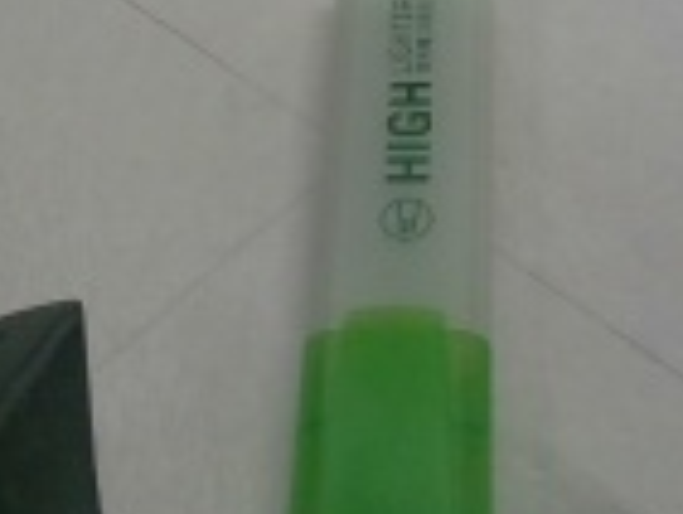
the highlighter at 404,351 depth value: 12.9 cm.
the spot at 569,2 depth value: 18.4 cm.
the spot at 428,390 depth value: 12.5 cm.
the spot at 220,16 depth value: 19.0 cm.
